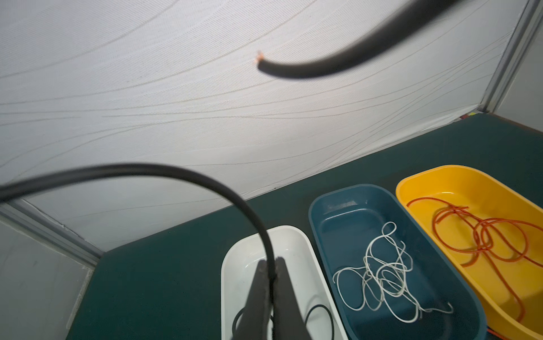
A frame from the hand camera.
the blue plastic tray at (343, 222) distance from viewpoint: 40.8 centimetres
